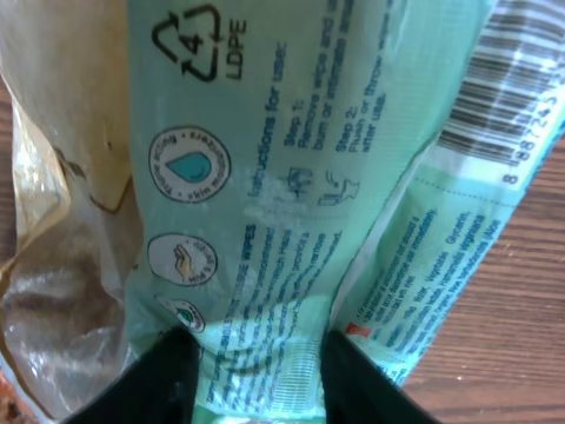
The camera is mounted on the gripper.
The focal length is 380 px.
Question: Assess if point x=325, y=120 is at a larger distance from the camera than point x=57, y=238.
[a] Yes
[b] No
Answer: [b]

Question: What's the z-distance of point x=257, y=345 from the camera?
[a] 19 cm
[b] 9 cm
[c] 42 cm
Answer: [b]

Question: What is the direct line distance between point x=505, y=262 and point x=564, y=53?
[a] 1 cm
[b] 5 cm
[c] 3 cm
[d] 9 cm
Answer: [d]

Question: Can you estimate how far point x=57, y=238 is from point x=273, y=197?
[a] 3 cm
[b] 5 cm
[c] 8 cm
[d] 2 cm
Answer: [c]

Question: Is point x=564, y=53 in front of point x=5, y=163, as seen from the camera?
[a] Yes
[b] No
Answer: [a]

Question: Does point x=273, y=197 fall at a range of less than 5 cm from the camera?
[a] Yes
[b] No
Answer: [b]

